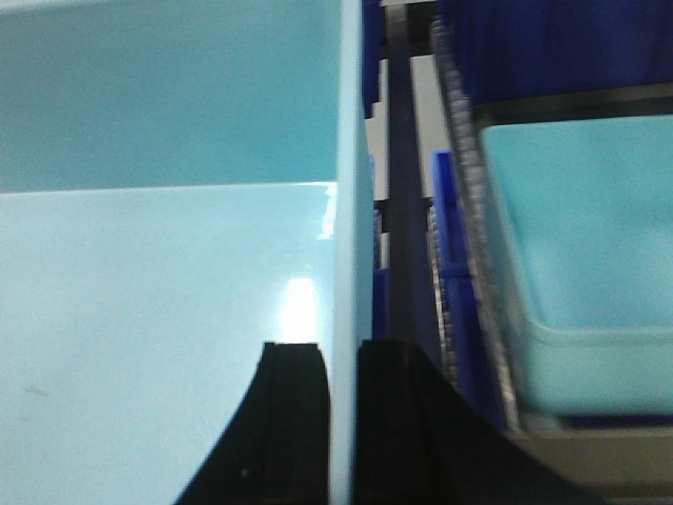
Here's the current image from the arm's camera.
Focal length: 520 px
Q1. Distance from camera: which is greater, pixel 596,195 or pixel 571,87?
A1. Pixel 571,87

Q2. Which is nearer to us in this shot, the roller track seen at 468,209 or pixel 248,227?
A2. Pixel 248,227

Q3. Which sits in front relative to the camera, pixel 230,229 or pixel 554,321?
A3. Pixel 230,229

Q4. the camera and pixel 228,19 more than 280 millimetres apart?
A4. No

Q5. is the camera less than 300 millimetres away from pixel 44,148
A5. Yes

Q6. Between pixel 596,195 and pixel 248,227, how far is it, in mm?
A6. Approximately 385 millimetres

